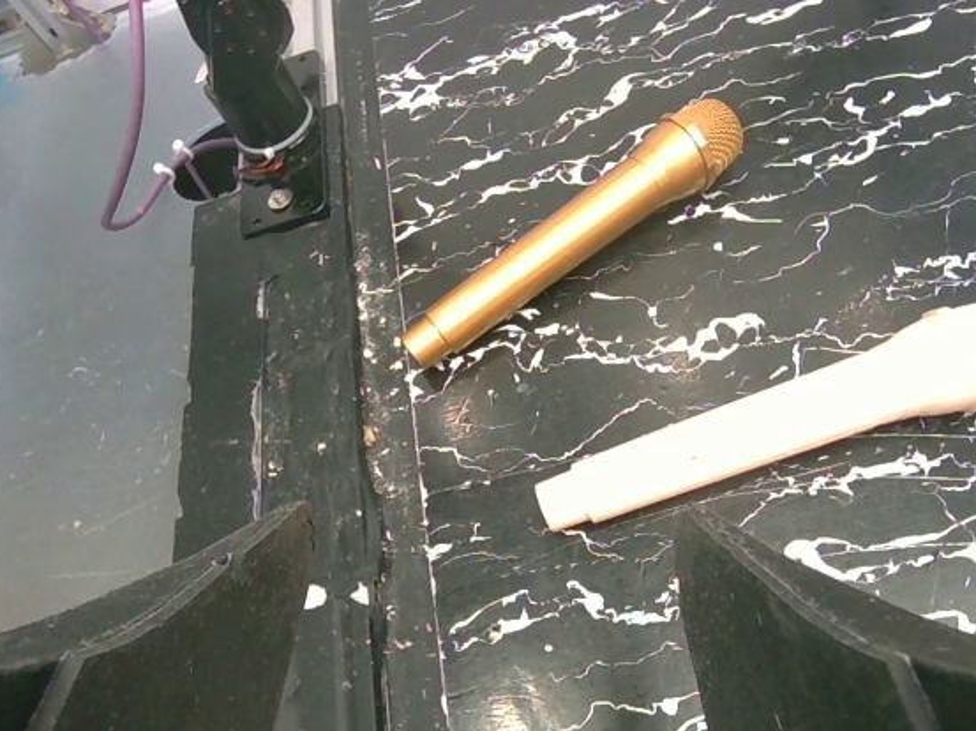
Could you tell me how far to the left or right the gold microphone at pixel [690, 149] is from the fingers?

right: 4.4 in

what sideways move puts the gripper in line with the pale pink-cream microphone at pixel [960, 357]?

right: 8.0 in

Is the gold microphone at pixel [690, 149] beyond where the jaws end up after a 19 in advance along their pointing direction? (Y/N)

N

Give the along-axis distance from the fingertip plane to the pale pink-cream microphone at pixel [960, 357].

approx. 5.4 in

